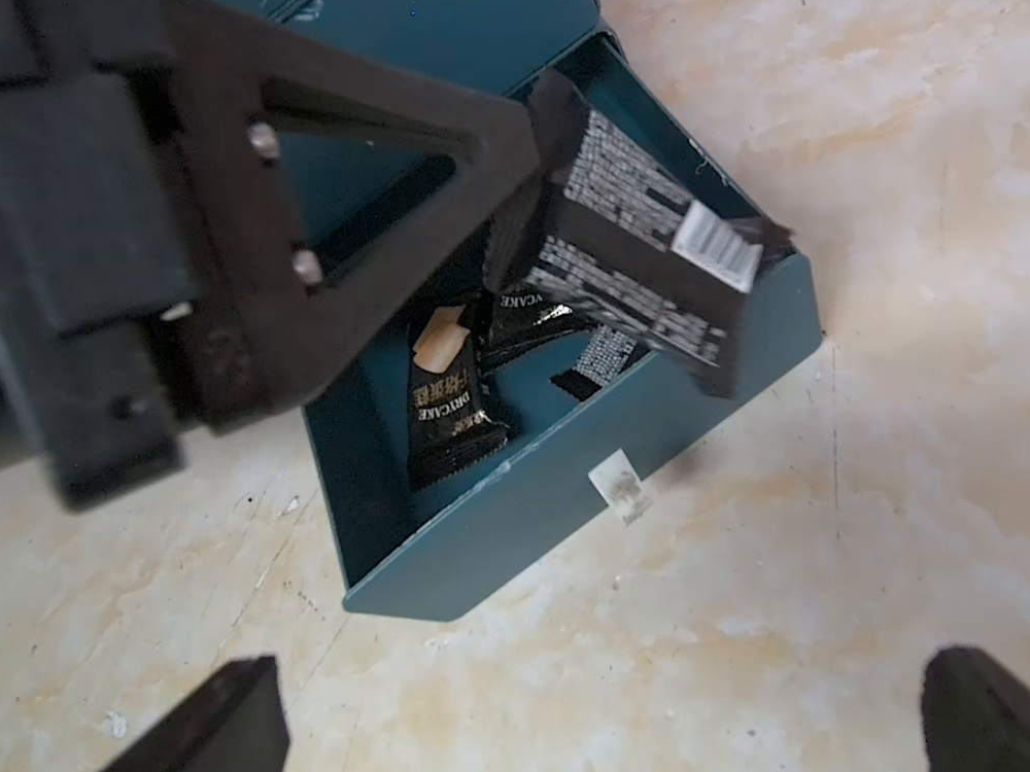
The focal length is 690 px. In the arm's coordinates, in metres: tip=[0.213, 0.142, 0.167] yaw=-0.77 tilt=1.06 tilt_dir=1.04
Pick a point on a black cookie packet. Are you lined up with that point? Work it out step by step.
Black cookie packet: at (529, 319)
Going straight down, the gripper lands at: (791, 747)
Offset right in the picture ≈ -0.087 m
Offset up in the picture ≈ 0.151 m
Picture right, in the arm's axes = (cos(yaw), sin(yaw)) = (cos(-0.77), sin(-0.77)) = (0.718, -0.696)
Picture up, in the arm's axes = (-sin(yaw), cos(yaw)) = (0.696, 0.718)
Move = offset right × picture right + offset up × picture up = -0.087 × (0.718, -0.696) + 0.151 × (0.696, 0.718) = (0.043, 0.169) m
New position = tip + move = (0.213, 0.142) + (0.043, 0.169) = (0.256, 0.311) m
Length of the move = √(0.043² + 0.169²) = 0.174 m
Lined up (within 0.02 m)? 0.174 ≥ 0.02, so no
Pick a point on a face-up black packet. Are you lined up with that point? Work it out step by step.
Face-up black packet: at (460, 426)
Going straight down, the gripper lands at: (791, 747)
Offset right in the picture ≈ -0.119 m
Offset up in the picture ≈ 0.109 m
Picture right, in the arm's axes = (cos(yaw), sin(yaw)) = (cos(-0.77), sin(-0.77)) = (0.718, -0.696)
Picture up, in the arm's axes = (-sin(yaw), cos(yaw)) = (0.696, 0.718)
Move = offset right × picture right + offset up × picture up = -0.119 × (0.718, -0.696) + 0.109 × (0.696, 0.718) = (-0.010, 0.161) m
New position = tip + move = (0.213, 0.142) + (-0.010, 0.161) = (0.203, 0.303) m
Length of the move = √((-0.010)² + 0.161²) = 0.161 m
Lined up (within 0.02 m)? 0.161 ≥ 0.02, so no
